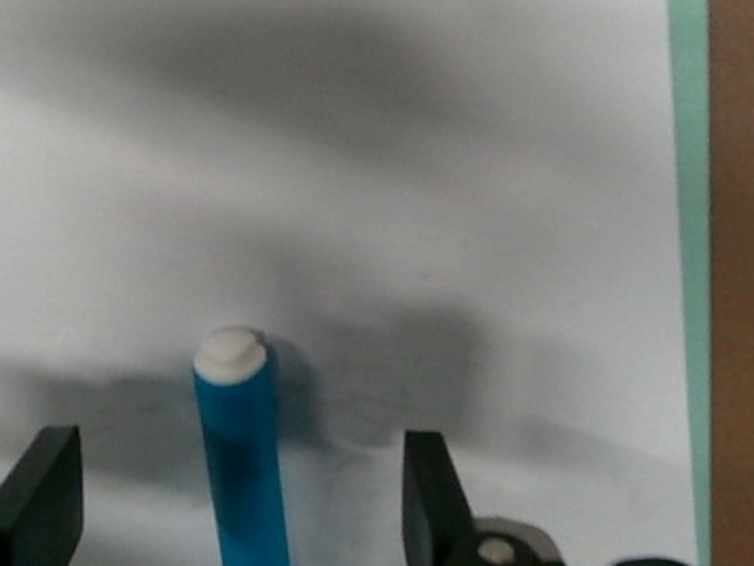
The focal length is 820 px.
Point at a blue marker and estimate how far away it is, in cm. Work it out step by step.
Pixel: (234, 365)
Edges: (214, 507), (280, 501)
Span in pixels = √((280 − 214)² + (507 − 501)²) = 66 px
Real span ≈ 1.4 cm
Distance from the camera = focal length × real span / span in pixels = 820 × 1.4 / 66 = 17.4 cm
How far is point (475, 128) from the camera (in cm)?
16.2
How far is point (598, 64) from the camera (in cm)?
15.8
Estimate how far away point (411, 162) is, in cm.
16.5
